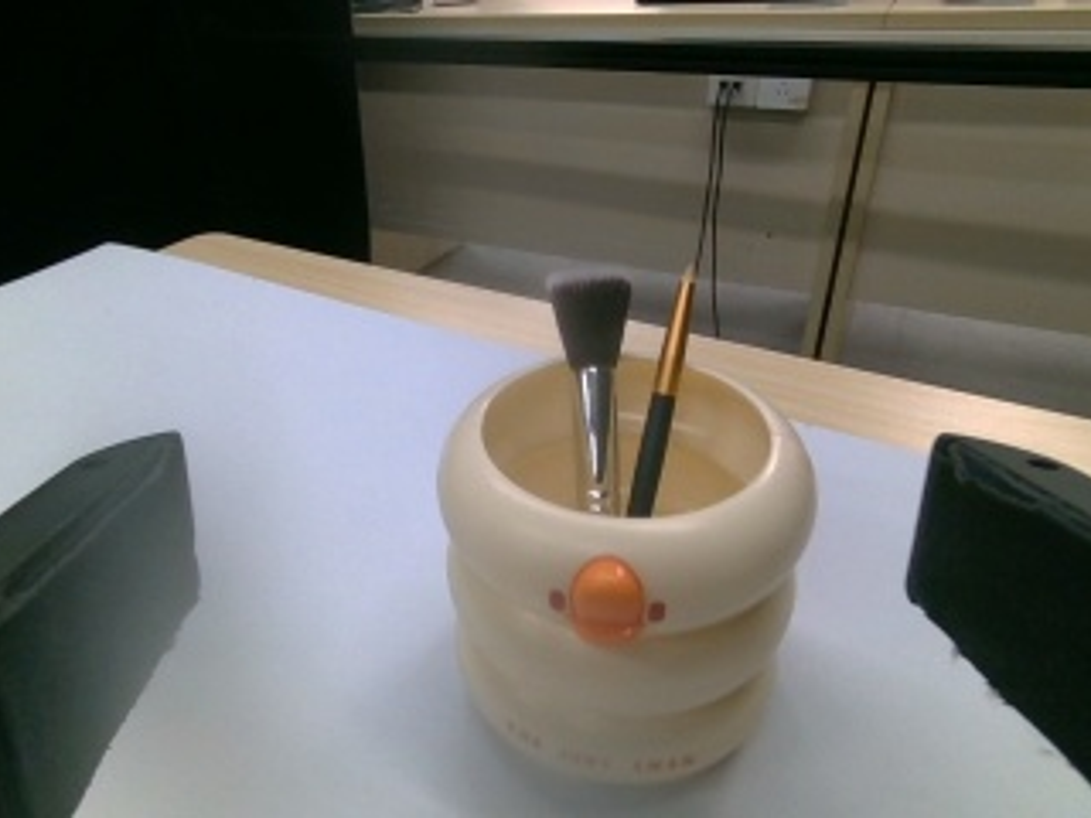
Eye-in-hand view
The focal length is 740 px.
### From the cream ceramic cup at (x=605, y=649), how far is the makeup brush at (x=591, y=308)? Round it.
10cm

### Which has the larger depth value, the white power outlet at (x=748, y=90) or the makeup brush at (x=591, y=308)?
The white power outlet

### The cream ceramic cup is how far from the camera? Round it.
19cm

